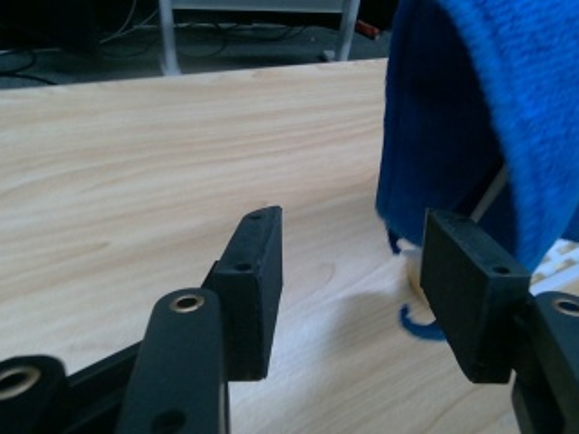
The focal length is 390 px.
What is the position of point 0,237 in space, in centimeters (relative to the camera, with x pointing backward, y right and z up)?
(-22.7, -15.9, -1.2)

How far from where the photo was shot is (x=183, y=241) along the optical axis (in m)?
0.239

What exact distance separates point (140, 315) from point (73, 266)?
0.162 ft

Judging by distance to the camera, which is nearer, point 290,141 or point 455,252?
point 455,252

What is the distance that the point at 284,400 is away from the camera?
18.3cm

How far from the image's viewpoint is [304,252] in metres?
0.243

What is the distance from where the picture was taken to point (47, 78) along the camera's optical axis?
4.751 feet

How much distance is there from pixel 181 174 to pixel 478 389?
22.4 centimetres

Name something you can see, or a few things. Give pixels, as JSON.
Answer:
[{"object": "cloth", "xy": [565, 109]}]

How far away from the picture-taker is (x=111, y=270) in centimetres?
22.1

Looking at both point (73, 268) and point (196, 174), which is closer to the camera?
point (73, 268)

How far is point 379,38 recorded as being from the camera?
2.122 metres

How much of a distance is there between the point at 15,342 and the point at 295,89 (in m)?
0.290

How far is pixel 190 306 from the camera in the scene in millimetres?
69

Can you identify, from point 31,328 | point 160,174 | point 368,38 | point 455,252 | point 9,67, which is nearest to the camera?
point 455,252

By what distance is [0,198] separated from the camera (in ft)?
0.807

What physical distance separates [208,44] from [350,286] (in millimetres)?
1805

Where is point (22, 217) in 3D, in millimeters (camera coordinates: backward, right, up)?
(-238, -155, -1)
